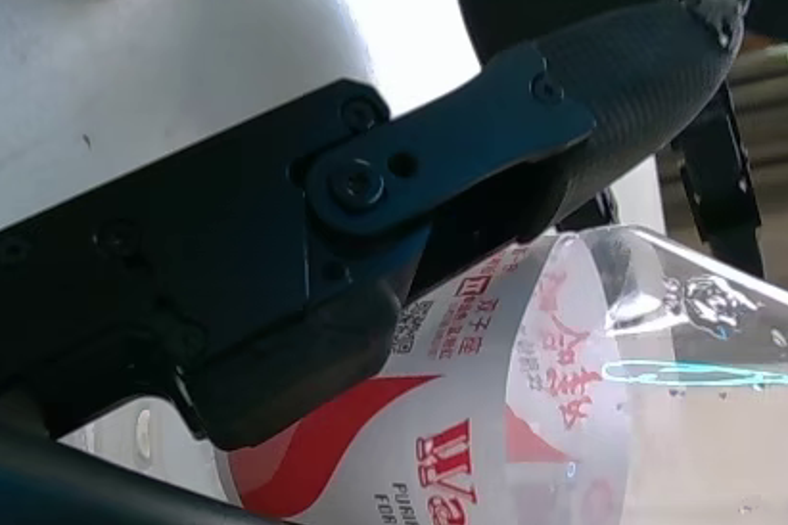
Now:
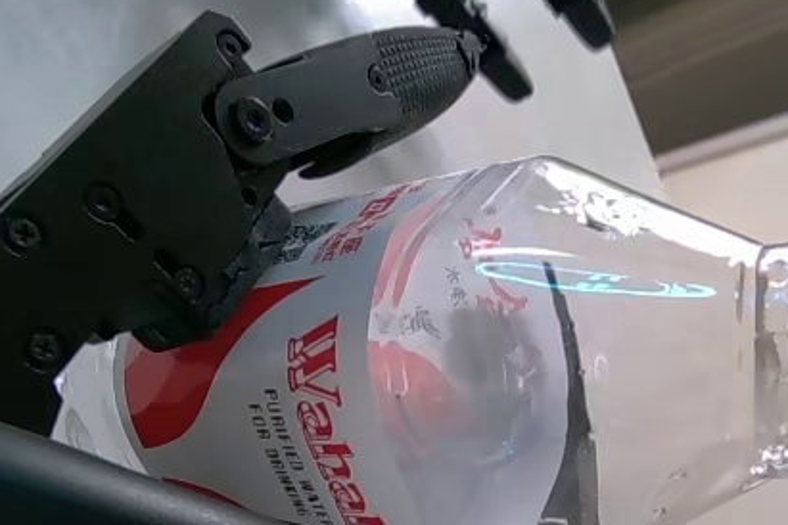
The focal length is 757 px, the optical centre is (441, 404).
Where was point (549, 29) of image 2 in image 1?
[629, 211]
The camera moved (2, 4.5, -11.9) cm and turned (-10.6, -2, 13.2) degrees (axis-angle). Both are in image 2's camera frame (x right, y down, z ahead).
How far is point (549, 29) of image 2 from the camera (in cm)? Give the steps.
Same point in image 1: (629, 211)
Lens distortion: small
With the camera's turn undone = (629, 211) rotated by (10.6, 2, -13.2) degrees = (602, 6)
Shift in x = 602 − 549 = 53 px
Pixels from centre = 602 − 441 = 161 px
Depth = (focal length × move right − pixels from centre × move ahead) / shift = (757 × 2 − 161 × (-11.9)) / 53 = (1514 − (-1915.9)) / 53 = 3429.9 / 53 = 64.7 cm
